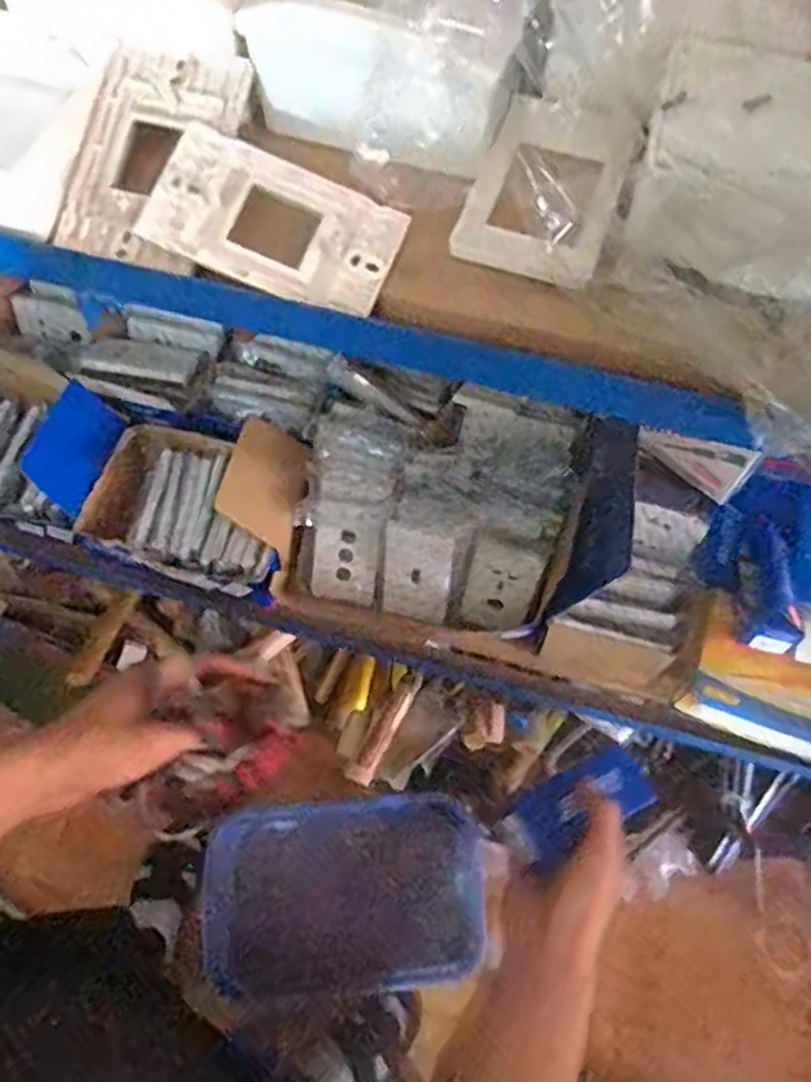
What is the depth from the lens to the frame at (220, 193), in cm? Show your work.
Edge pixels: (160, 175), (387, 278)
Physical size across the line of sight ≈ 11.8 cm
Size in the image = √((387 − 160)² + (278 − 175)²) = 249 px
Focal length ≈ 770 px
Depth = focal length × physical size ÷ size in the image = 770 × 11.8 ÷ 249 = 36.5 cm
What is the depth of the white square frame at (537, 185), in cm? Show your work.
Edge pixels: (568, 106), (514, 274)
Physical size across the line of sight ≈ 8.7 cm
Size in the image = √((568 − 514)² + (274 − 106)²) = 176 px
Depth = focal length × physical size ÷ size in the image = 770 × 8.7 ÷ 176 = 38.1 cm
